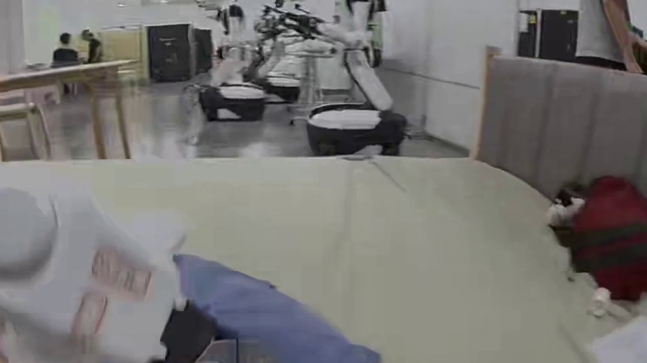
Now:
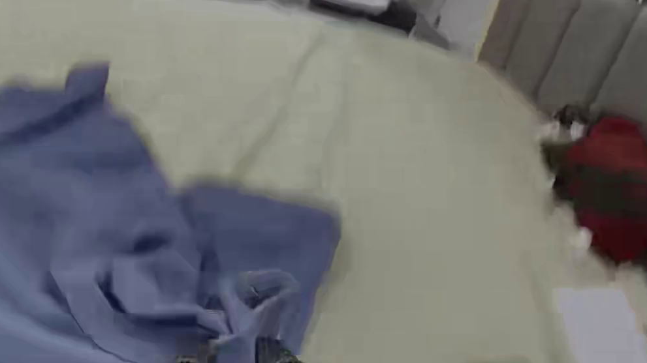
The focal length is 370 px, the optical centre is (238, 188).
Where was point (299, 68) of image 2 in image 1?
[343, 221]
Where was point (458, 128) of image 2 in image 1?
[482, 239]
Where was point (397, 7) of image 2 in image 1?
[386, 120]
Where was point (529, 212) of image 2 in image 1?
[553, 287]
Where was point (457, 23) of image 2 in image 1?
[443, 121]
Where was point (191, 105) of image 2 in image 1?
[275, 279]
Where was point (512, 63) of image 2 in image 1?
[508, 157]
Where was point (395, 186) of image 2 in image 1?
[452, 308]
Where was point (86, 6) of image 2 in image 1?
[131, 183]
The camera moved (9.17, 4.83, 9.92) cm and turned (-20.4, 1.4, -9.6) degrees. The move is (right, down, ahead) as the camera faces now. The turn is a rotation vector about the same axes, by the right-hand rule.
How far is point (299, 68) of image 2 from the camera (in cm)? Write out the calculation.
Same point in image 1: (343, 221)
Lens distortion: small
Without the rotation = (343, 221) rotated by (20.4, -1.4, 9.6) degrees = (340, 105)
Parallax in x = 340 − 299 = 41 px
Pixels from centre = 340 − 238 = 102 px
Depth = (focal length × move right − pixels from centre × move ahead) / parallax = (370 × 9.17 − 102 × 9.92) / 41 = (3392.9 − 1011.84) / 41 = 2381.06 / 41 = 58.1 cm
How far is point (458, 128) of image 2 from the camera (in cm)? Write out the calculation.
Same point in image 1: (482, 239)
Lens distortion: too large to triangulate
Depth by eye ≈ 51.8 cm
